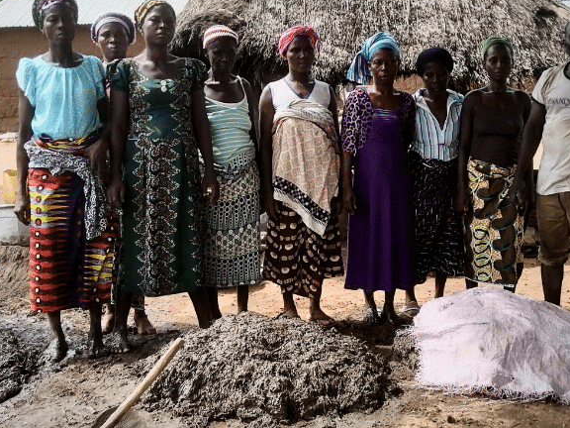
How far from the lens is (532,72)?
6.41 m

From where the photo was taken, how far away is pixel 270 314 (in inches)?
178

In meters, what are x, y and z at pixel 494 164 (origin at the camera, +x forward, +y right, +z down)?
(3.83, 1.27, -0.30)

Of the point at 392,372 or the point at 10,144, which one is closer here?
the point at 392,372

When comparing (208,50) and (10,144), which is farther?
(10,144)

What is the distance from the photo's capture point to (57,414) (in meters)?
2.74

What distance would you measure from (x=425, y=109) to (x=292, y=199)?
1.00 m

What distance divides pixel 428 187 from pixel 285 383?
1715mm

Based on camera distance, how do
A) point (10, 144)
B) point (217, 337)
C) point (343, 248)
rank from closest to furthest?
point (217, 337) < point (343, 248) < point (10, 144)

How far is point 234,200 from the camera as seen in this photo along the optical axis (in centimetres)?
364

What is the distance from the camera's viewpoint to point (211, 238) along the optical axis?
364 centimetres

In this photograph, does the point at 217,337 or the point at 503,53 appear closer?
the point at 217,337

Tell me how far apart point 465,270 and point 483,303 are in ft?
2.26

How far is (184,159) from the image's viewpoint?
3350 millimetres

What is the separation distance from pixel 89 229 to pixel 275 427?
144cm

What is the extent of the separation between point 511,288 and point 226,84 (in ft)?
7.28

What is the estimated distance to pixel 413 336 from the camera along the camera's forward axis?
341 centimetres

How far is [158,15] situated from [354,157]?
1451 mm

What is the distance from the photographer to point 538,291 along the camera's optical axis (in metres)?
5.10

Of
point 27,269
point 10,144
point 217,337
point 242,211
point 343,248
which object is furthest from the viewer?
point 10,144

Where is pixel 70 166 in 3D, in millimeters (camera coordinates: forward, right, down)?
(3176, -1124, -247)

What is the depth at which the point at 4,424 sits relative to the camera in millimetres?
2666

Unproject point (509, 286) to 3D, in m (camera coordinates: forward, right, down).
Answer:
(3.92, 1.39, 0.45)
